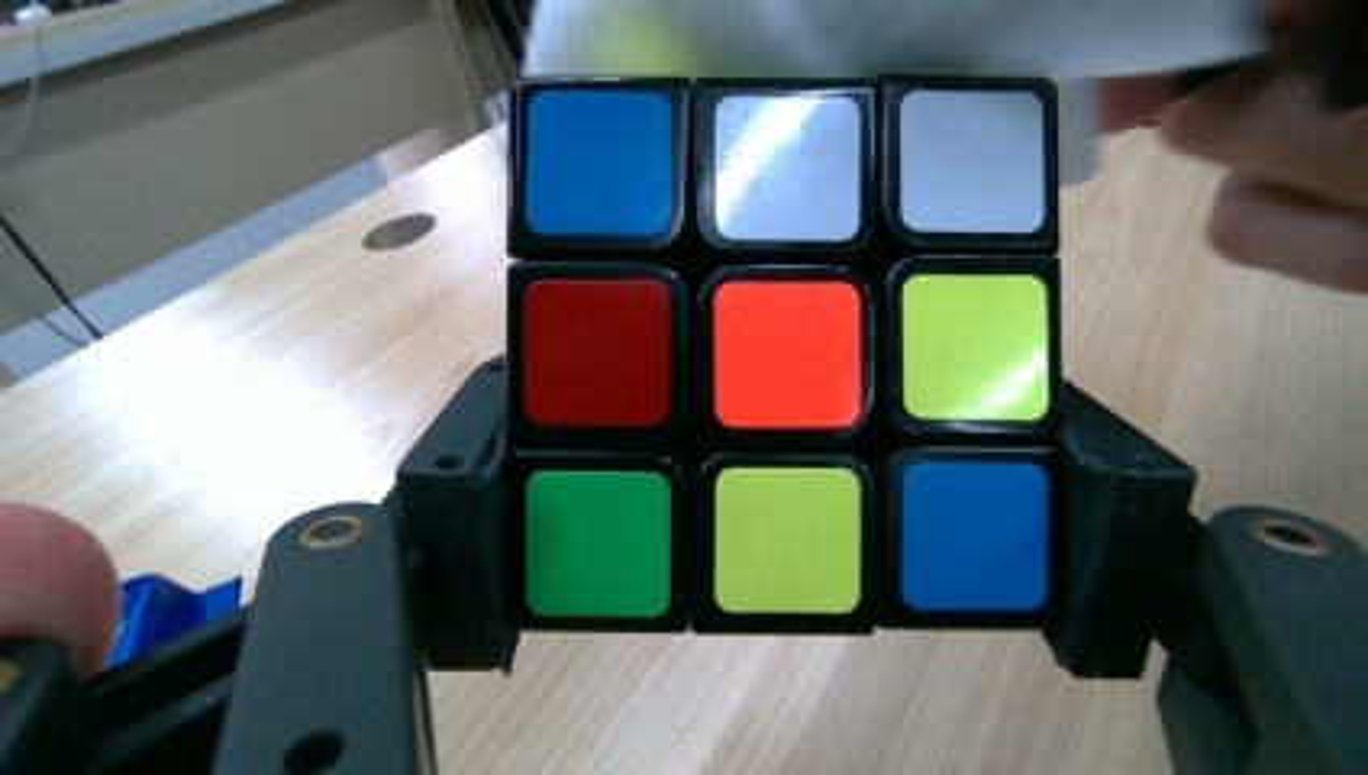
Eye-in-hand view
Q: Compute the position of the wipe relative to the camera in centimetres. Axis convention: x right, y down, z forward.
A: 2.3, -4.0, 7.9
